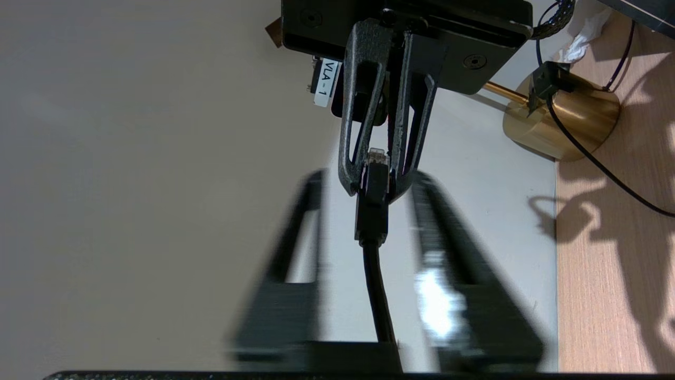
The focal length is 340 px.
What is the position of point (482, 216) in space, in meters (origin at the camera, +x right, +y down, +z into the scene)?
(0.204, 0.027, 0.490)

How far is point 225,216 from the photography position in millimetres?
381

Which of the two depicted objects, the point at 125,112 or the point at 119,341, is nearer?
the point at 119,341

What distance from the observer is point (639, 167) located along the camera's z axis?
0.438m

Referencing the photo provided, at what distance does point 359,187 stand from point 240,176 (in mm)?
302

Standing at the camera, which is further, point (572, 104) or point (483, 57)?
point (572, 104)

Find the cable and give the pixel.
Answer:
(372, 211)

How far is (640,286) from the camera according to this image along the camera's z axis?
0.385 meters

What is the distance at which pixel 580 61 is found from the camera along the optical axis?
1.999 ft

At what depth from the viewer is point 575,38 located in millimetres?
608

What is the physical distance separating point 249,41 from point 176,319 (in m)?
0.369

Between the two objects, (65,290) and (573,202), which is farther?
(573,202)

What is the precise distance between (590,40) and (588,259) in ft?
1.306

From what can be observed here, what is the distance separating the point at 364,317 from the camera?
0.383 metres

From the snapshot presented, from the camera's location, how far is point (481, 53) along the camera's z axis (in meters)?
0.157

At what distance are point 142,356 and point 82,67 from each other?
329 mm

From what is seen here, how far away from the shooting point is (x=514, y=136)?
1.809 ft

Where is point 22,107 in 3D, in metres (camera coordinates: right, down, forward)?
(-0.332, -0.095, 0.361)
